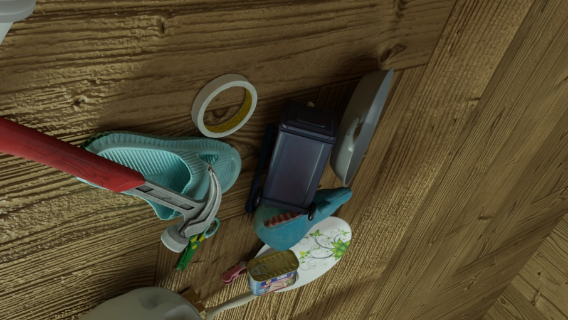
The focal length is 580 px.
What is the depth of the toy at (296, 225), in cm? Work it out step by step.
Opposite edges: (253, 224), (350, 198)
Physical span parallel to the image plane: about 17.4 cm
Span in pixels = sqrt((350 - 253)^2 + (224 - 198)^2) = 100 px
Depth = focal length * physical span / span in pixels = 580 * 17.4 / 100 = 100.9 cm
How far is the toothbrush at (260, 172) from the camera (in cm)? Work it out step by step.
Opposite edges: (272, 124), (249, 213)
Physical span parallel to the image plane: about 15.0 cm
Span in pixels = sqrt((272 - 249)^2 + (213 - 124)^2) = 92 px
Depth = focal length * physical span / span in pixels = 580 * 15.0 / 92 = 94.6 cm
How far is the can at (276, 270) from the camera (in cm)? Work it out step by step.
Opposite edges: (248, 279), (299, 263)
Physical span parallel to the image plane: about 10.3 cm
Span in pixels = sqrt((299 - 248)^2 + (279 - 263)^2) = 53 px
Depth = focal length * physical span / span in pixels = 580 * 10.3 / 53 = 112.7 cm
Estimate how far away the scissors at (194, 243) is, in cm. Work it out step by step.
Opposite edges: (217, 218), (174, 269)
Physical span parallel to the image plane: about 11.2 cm
Span in pixels = sqrt((217 - 174)^2 + (269 - 218)^2) = 67 px
Depth = focal length * physical span / span in pixels = 580 * 11.2 / 67 = 97.0 cm
